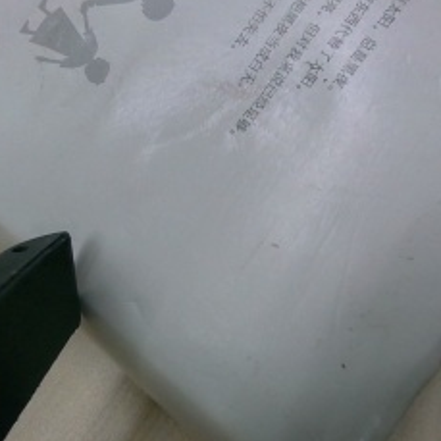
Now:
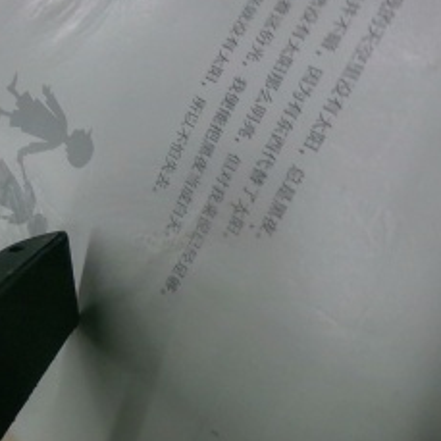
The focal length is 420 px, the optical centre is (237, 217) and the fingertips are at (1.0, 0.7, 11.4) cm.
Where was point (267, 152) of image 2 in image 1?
[345, 25]
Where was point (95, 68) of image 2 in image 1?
out of view
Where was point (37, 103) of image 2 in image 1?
out of view
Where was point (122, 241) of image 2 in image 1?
[192, 86]
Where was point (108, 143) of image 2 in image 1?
[190, 3]
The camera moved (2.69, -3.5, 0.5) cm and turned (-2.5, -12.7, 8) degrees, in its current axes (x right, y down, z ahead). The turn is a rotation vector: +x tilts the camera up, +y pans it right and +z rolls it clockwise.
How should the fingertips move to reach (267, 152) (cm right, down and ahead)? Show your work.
Same point in image 1: (345, 25)
Lens distortion: small
Without the rotation = (345, 25) rotated by (2.5, 12.7, -8) degrees = (422, -36)
Disparity in y = -36 − 152 = -188 px
Pixels from centre = -36 − 217 = -253 px
Depth = (focal length × move down − pixels from centre × move ahead) / disparity = (420 × (-3.5) − (-253) × 0.5) / (-188) = (-1470 − (-126.5)) / (-188) = -1343.5 / (-188) = 7.1 cm
Right of the camera = (x − centre x) × depth / focal length = (267 − 237) × 7.1 / 420 = 0.5 cm
Down from the camera = (y − centre y) × depth / focal length = (152 − 217) × 7.1 / 420 = -1.1 cm
From the fingertips = (right, down, depth) − fingertips = (0.5, -1.1, 7.1) − (1.0, 0.7, 11.4) = (-0.5, -1.8, -4.3) cm
Is that point where the fingertips would close? no
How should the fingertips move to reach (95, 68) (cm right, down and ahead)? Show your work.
Same point in image 1: out of view, so can't triangulate
Depth ≈ 9.6 cm
Right of the camera = (x − centre x) × depth / focal length = (95 − 237) × 9.6 / 420 = -3.2 cm
Down from the camera = (y − centre y) × depth / focal length = (68 − 217) × 9.6 / 420 = -3.4 cm
From the fingertips = (right, down, depth) − fingertips = (-3.2, -3.4, 9.6) − (1.0, 0.7, 11.4) = (-4.2, -4.1, -1.8) cm
Is that point where the fingertips would close? no
